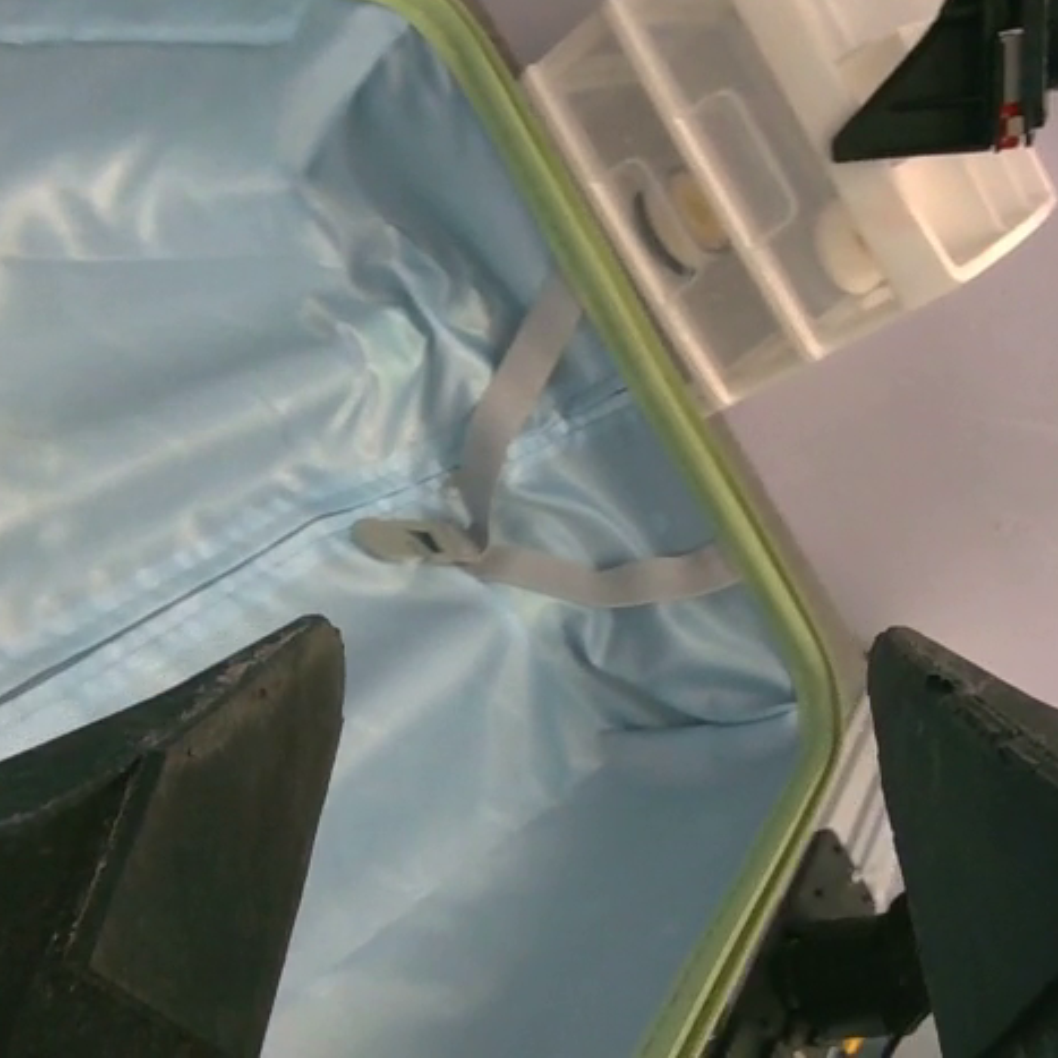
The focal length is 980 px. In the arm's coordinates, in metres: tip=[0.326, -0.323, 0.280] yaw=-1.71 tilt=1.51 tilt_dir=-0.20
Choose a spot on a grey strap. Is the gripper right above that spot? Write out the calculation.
Grey strap: at (408, 542)
Where the gripper would land: (24, 905)
Gap right in the picture ≈ 0.108 m
Gap up in the picture ≈ 0.178 m
Picture right, in the arm's axes = (cos(yaw), sin(yaw)) = (cos(-1.71), sin(-1.71)) = (-0.139, -0.990)
Picture up, in the arm's axes = (-sin(yaw), cos(yaw)) = (0.990, -0.139)
Move = gap right · picture right + gap up · picture up = 0.108 · (-0.139, -0.990) + 0.178 · (0.990, -0.139) = (0.161, -0.132) m
New position = tip + move = (0.326, -0.323) + (0.161, -0.132) = (0.487, -0.455) m
Length of the move = √(0.161² + (-0.132)²) = 0.208 m
Lined up (within 0.02 m)? 0.208 ≥ 0.02, so no
